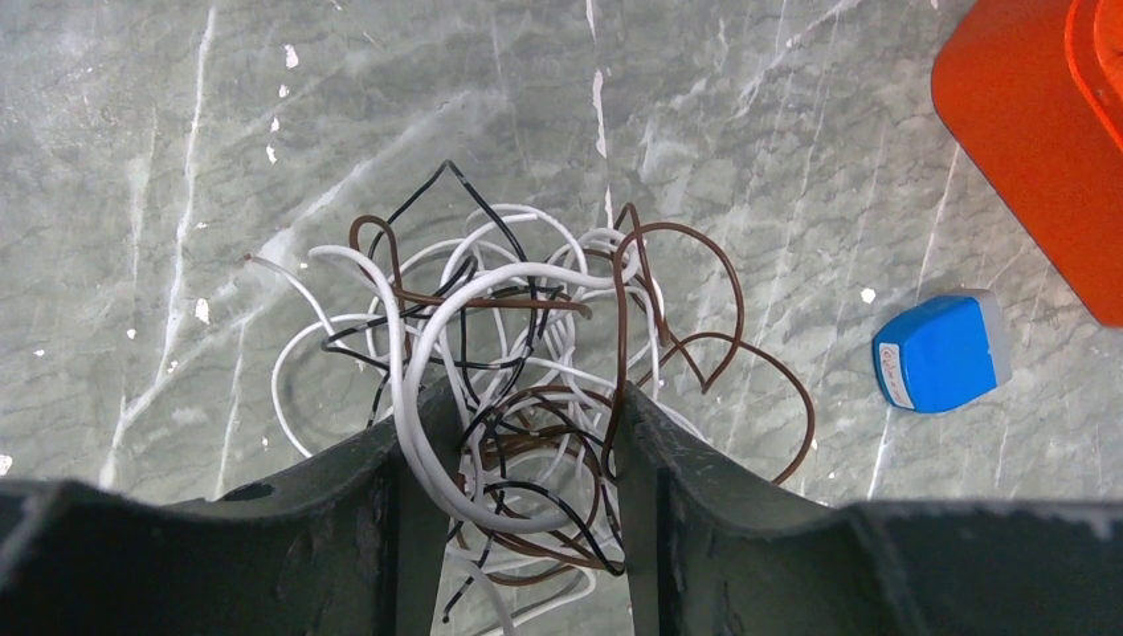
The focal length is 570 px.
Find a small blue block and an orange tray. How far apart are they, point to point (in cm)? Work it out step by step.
Small blue block: pixel (942, 345), depth ≈ 23.4 cm
Orange tray: pixel (1026, 73), depth ≈ 21.4 cm
Gap across the image ≈ 10.5 cm
Depth gap = 23.4 - 21.4 = 2.0 cm
Distance = √(gap across the image² + depth gap²) = √(10.5² + 2.0²) = 10.7 cm
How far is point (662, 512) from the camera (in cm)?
8.2
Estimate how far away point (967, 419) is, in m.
0.269
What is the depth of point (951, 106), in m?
0.245
